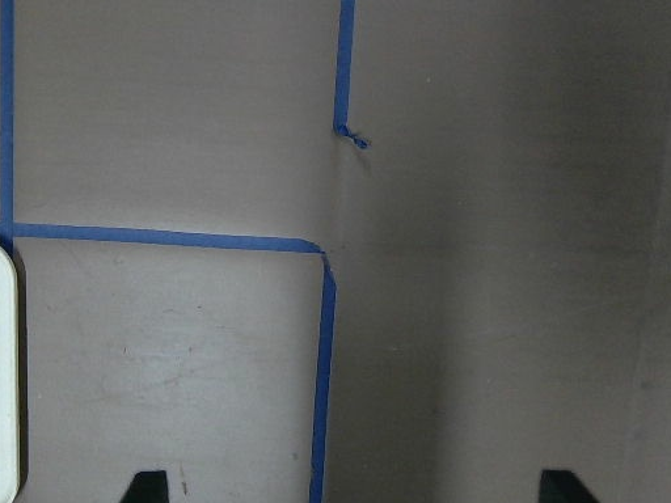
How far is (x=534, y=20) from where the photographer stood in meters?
0.439

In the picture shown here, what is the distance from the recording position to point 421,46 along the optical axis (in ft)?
1.434

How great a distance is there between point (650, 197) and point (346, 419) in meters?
0.279

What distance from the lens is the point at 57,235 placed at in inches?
17.35

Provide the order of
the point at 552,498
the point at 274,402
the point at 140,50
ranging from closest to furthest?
the point at 552,498 → the point at 140,50 → the point at 274,402

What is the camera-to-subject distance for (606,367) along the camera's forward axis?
46.7 cm

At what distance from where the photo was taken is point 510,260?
1.495 ft

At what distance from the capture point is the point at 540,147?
1.470 feet

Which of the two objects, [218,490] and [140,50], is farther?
[218,490]

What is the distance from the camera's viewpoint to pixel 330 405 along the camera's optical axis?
462 millimetres

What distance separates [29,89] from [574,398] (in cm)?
46.4

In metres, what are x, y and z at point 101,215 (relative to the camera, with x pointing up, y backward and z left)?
(0.026, -0.440, 0.172)

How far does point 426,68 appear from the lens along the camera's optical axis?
0.439 metres

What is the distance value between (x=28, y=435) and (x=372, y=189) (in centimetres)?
32.3

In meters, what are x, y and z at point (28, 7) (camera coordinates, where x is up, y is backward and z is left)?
(0.172, -0.423, 0.217)

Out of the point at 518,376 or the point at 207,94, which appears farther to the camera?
the point at 518,376

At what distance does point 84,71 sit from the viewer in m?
0.430

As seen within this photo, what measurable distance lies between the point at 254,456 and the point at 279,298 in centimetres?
12.6

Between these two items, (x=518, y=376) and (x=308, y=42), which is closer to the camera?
(x=308, y=42)

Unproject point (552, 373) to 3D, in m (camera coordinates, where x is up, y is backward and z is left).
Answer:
(-0.093, -0.466, -0.164)

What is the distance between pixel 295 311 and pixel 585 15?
0.971ft

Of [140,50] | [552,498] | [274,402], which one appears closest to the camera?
[552,498]

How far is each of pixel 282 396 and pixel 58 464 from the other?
0.182 metres
